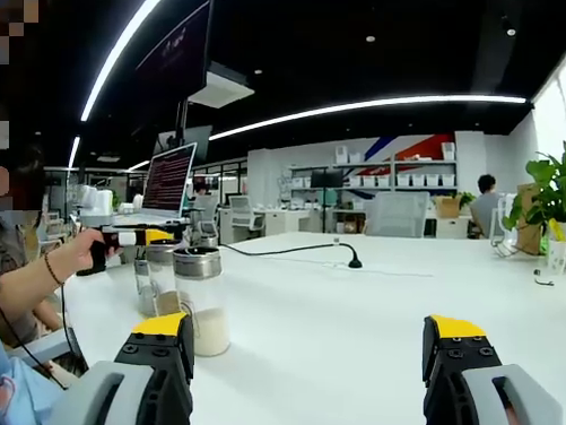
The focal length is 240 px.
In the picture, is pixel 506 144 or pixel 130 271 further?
pixel 506 144

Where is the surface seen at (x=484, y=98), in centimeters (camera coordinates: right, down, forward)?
(291.5, -171.3, 226.8)

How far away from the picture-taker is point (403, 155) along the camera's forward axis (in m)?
4.682

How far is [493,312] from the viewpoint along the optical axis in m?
0.241

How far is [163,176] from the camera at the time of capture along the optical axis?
31.59 inches

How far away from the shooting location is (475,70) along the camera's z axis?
79.34 inches

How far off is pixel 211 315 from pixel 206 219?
2.723 meters

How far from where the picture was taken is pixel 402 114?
4.183 metres

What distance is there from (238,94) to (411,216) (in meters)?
2.988

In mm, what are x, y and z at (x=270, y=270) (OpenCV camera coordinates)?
(-34, 150, 601)

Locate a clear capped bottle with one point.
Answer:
[201,300]

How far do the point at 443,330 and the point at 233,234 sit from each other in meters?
4.099

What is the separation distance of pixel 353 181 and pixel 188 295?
543.3 cm

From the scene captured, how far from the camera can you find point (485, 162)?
3548 millimetres

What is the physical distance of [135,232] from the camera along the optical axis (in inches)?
14.24

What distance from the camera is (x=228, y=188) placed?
19.329 ft

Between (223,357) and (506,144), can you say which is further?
(506,144)
